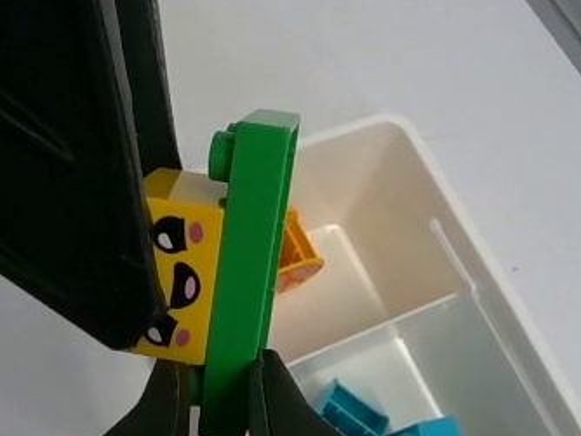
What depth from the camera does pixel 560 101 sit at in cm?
50.6

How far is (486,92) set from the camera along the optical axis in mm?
491

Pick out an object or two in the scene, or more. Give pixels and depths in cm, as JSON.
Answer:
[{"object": "yellow brick", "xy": [190, 270], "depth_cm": 12.6}, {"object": "orange brick", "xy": [296, 252], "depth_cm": 34.4}, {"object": "tray", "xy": [501, 332], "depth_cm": 31.3}]

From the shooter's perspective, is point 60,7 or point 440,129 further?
point 440,129

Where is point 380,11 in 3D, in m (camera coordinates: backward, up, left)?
(-0.499, 0.145, -0.062)

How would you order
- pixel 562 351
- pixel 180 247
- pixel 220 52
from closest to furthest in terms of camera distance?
pixel 180 247
pixel 562 351
pixel 220 52

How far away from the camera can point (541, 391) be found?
11.89 inches

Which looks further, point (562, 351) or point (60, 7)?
point (562, 351)

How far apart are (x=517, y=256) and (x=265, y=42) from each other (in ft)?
0.69

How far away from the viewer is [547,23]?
543 millimetres

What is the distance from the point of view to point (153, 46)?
0.15 meters

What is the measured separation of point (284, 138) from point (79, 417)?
0.810 feet

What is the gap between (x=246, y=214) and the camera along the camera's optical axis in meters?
0.12

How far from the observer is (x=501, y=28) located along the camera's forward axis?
52.3 centimetres

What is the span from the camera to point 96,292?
0.393ft

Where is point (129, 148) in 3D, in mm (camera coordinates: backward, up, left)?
(-112, 11, 27)

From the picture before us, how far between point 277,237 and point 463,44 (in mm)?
415

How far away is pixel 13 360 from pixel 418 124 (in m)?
0.29
